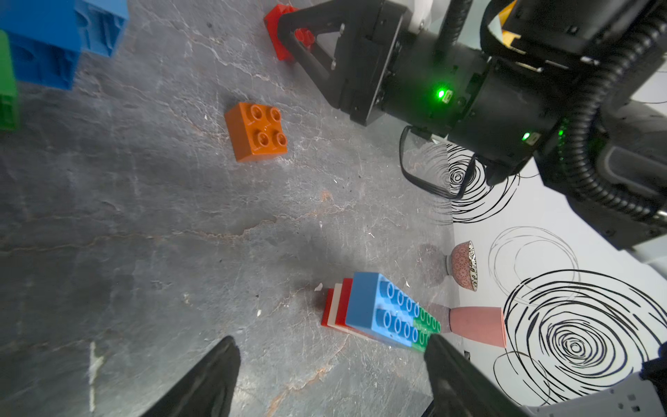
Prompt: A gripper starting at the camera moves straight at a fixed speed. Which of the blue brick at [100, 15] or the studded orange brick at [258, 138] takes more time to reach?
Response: the studded orange brick

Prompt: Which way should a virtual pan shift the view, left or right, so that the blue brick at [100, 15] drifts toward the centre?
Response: left

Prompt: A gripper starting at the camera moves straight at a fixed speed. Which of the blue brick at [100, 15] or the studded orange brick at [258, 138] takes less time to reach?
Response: the blue brick

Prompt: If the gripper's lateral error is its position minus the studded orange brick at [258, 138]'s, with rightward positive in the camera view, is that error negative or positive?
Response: positive

